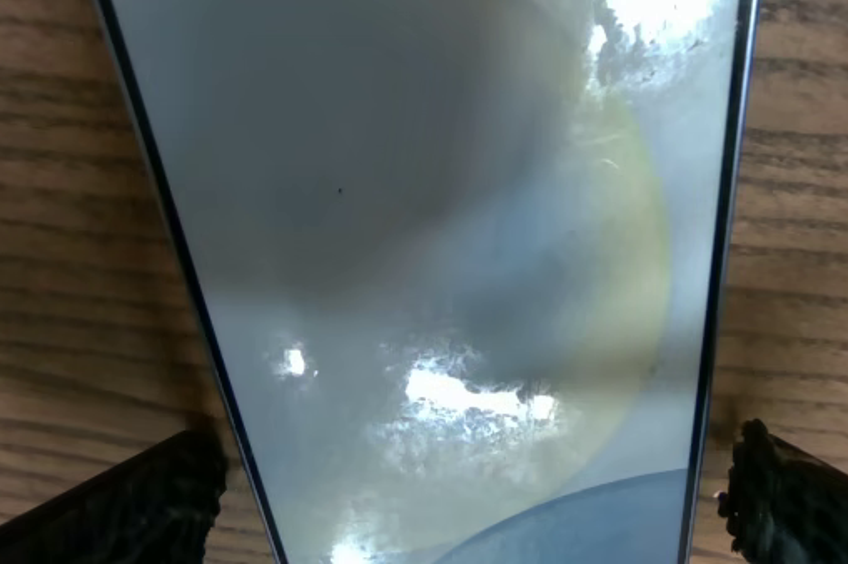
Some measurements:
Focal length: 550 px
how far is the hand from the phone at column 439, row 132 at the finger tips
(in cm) 5.6 cm
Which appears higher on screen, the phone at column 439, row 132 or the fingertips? the phone at column 439, row 132
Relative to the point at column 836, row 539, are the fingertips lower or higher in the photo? higher
